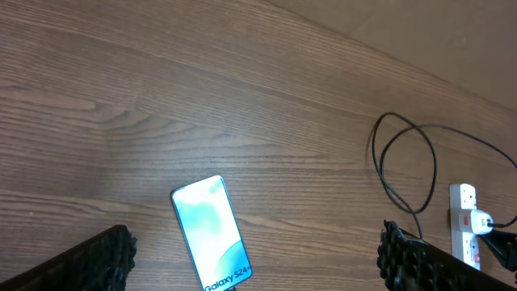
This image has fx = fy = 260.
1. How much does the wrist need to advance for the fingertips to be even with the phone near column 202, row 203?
22.7 centimetres
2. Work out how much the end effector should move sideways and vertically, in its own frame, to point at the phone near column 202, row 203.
Left 8.0 centimetres, then down 16.4 centimetres
